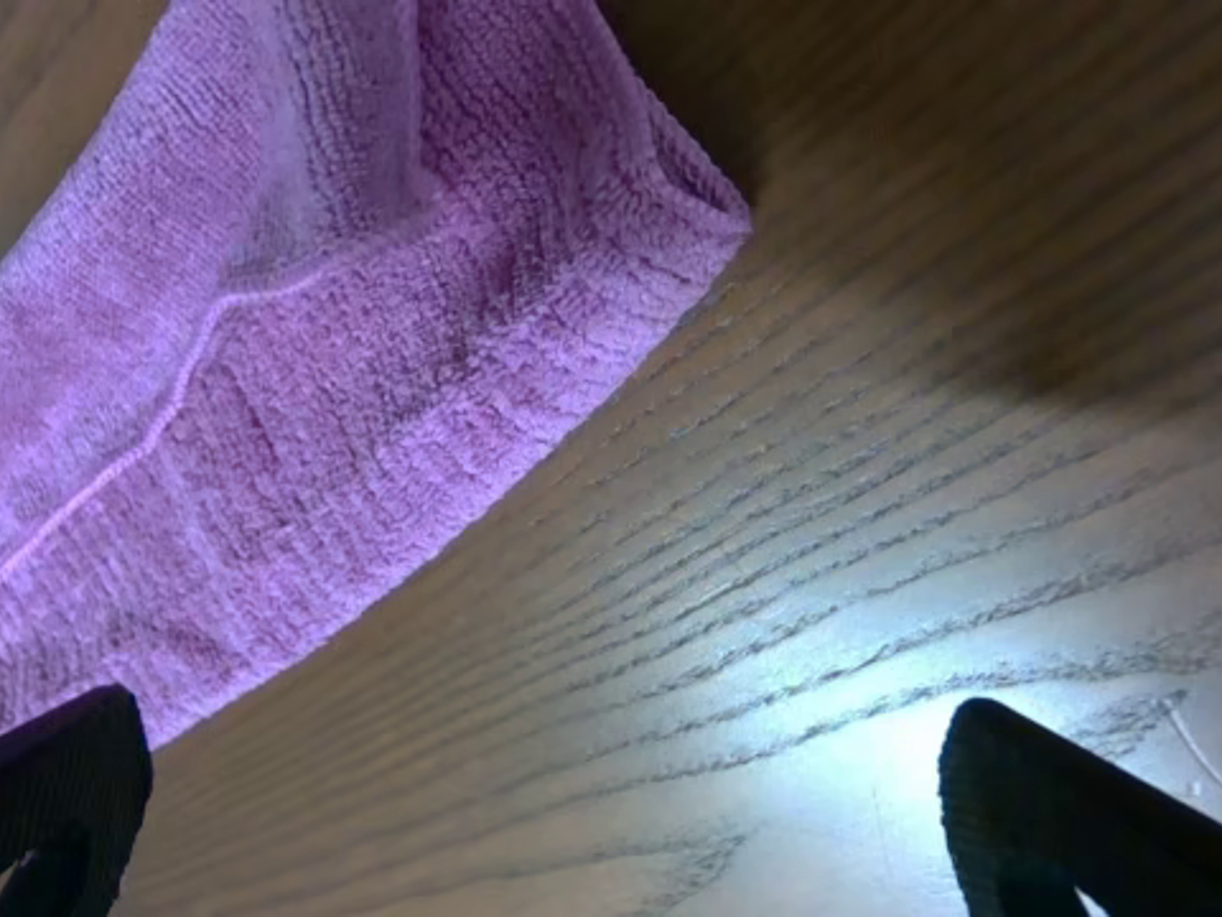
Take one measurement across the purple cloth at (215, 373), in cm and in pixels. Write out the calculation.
Actual size ≈ 10.3 cm
Edge pixels: (41, 214), (422, 563)
Size in pixels = √((422 - 41)² + (563 - 214)²) = 517 px
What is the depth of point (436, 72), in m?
0.133
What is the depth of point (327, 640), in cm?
18.9
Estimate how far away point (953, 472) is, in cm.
13.5
